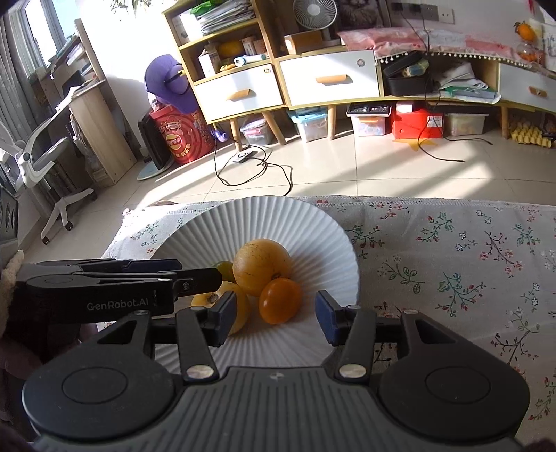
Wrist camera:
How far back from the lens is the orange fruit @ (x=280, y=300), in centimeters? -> 18.6 centimeters from the camera.
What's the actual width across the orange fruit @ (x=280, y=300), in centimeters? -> Probably around 3.2 centimeters.
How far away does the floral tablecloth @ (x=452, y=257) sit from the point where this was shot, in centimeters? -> I'd say 20.2 centimeters.
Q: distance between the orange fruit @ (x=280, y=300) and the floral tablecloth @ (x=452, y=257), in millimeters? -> roughly 166 millimeters
